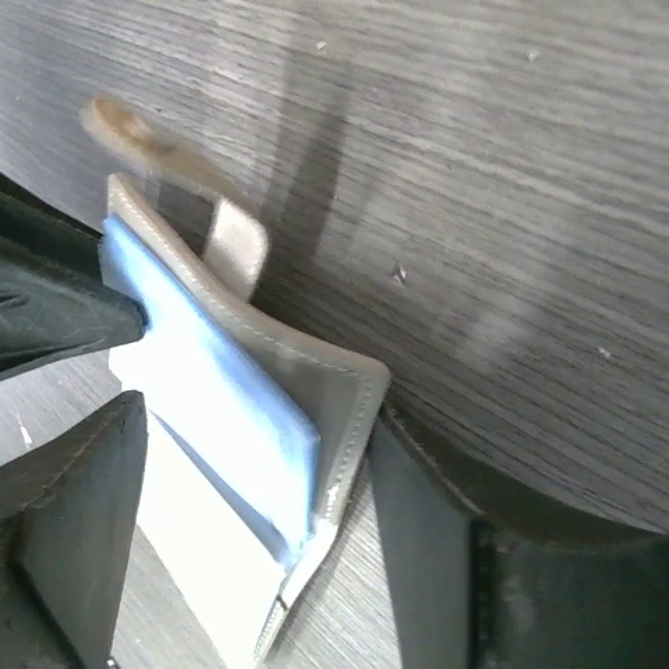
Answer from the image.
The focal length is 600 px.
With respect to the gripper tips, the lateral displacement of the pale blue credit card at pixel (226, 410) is 9mm left.
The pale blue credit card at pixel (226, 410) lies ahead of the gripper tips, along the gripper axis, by 10mm.
